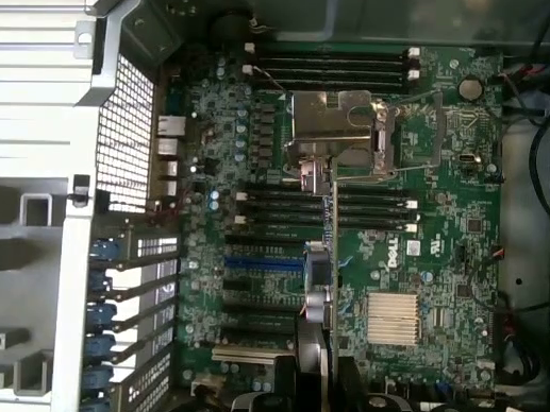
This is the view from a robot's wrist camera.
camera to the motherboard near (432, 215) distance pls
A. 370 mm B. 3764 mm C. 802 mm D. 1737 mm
A.
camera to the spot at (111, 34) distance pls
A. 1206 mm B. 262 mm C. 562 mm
B.
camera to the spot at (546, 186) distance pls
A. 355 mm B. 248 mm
A.
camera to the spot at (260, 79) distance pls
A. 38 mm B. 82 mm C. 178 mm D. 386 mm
D.
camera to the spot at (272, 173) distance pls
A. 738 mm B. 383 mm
B.
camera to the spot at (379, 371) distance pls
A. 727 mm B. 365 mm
B.
